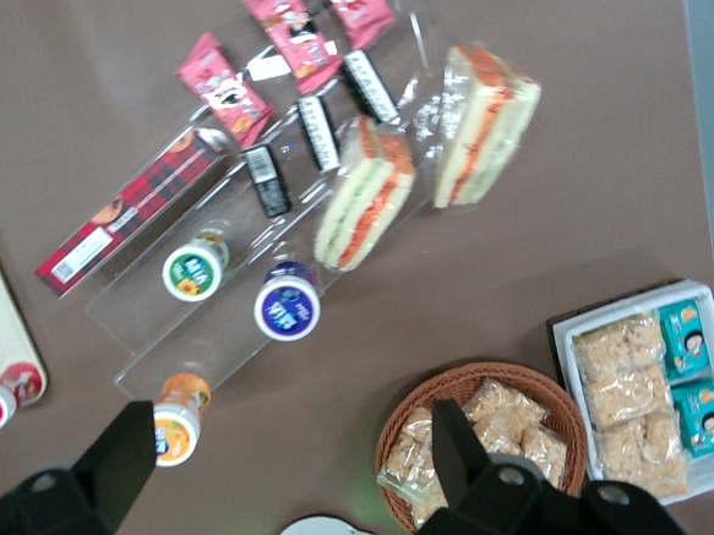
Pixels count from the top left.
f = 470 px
In this picture, how far from the camera is the blue-capped bottle?
Answer:
About 0.401 meters
Tell me if the blue-capped bottle is further right than the fingers. Yes or no?
Answer:
No
